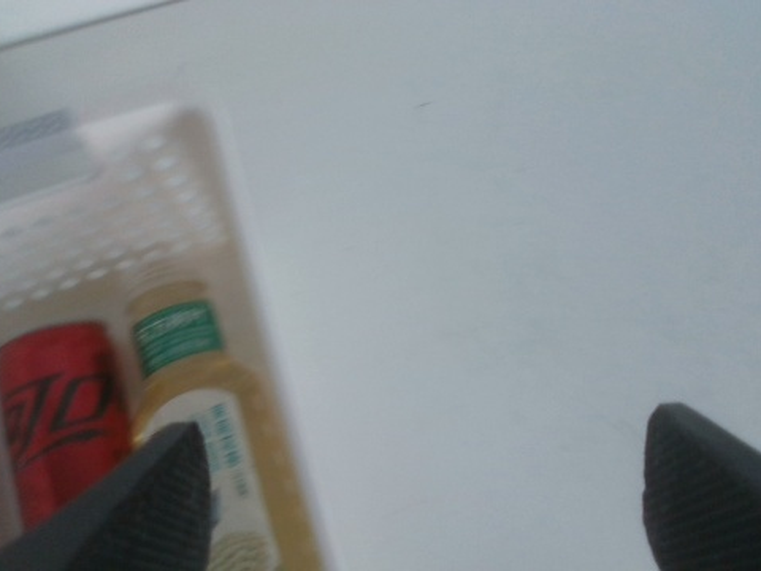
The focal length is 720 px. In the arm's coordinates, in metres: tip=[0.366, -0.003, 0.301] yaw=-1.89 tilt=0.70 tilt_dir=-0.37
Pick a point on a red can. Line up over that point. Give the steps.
Red can: at (56, 416)
Spot straight below the gripper: (400, 519)
Error right in the picture ≈ -0.157 m
Error up in the picture ≈ 0.046 m
Picture right, in the arm's axes = (cos(yaw), sin(yaw)) = (cos(-1.89), sin(-1.89)) = (-0.314, -0.949)
Picture up, in the arm's axes = (-sin(yaw), cos(yaw)) = (0.949, -0.314)
Move = error right × picture right + error up × picture up = -0.157 × (-0.314, -0.949) + 0.046 × (0.949, -0.314) = (0.093, 0.135) m
Goal = tip + move = (0.366, -0.003) + (0.093, 0.135) = (0.459, 0.132) m
Length of the move = √(0.093² + 0.135²) = 0.164 m
Lined up before moving (within 0.02 m)? 0.164 ≥ 0.02, so no
